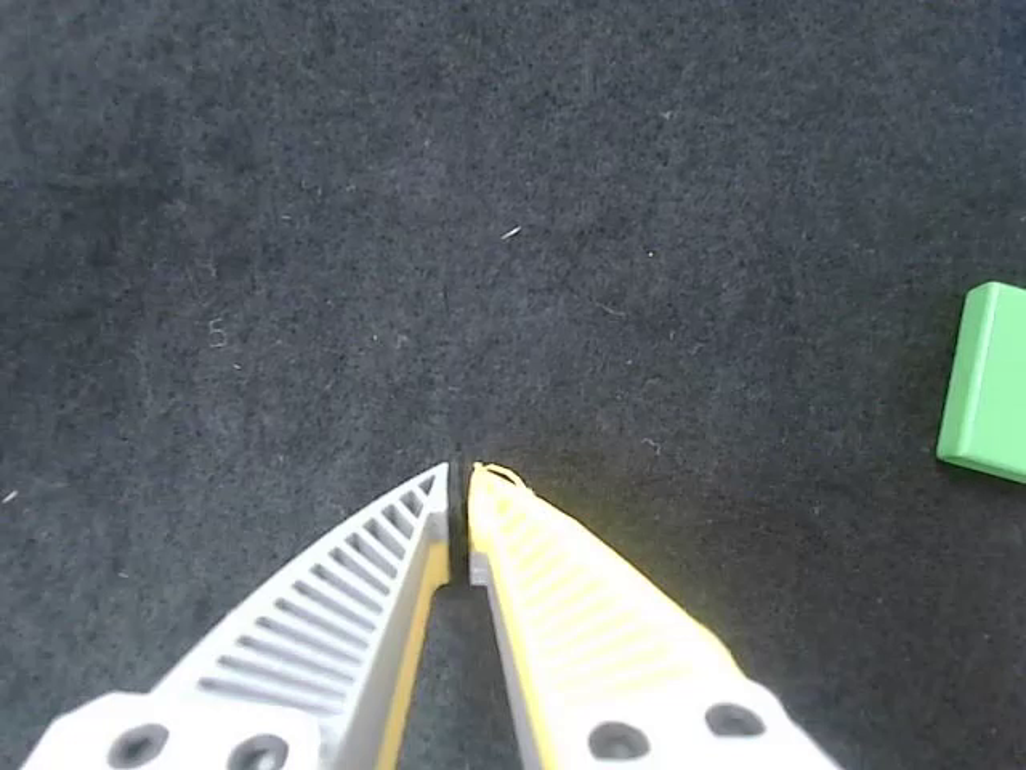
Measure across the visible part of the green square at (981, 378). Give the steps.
True span ~ 3.5 cm
Edge pixels: (981, 286), (981, 470)
Span in the image = 470 - 286 = 184 px
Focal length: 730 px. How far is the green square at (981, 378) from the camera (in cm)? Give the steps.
Distance from the camera = focal length * true span / span in the image = 730 * 3.5 / 184 = 13.9 cm
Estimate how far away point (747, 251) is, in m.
0.15
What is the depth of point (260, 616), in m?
0.09
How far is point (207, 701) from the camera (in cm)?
7.8
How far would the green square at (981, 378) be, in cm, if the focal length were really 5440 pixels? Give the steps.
Distance from the camera = focal length * true span / span in the image = 5440 * 3.5 / 184 = 103.5 cm
